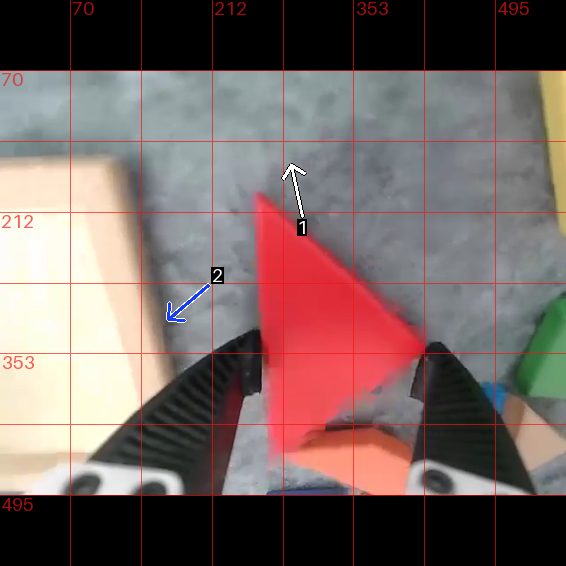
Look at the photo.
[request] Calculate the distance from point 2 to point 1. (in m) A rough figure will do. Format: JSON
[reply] {"value_m": 0.06}
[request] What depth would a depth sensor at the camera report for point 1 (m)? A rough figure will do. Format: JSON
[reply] {"value_m": 0.10}
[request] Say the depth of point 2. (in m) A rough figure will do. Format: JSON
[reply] {"value_m": 0.13}
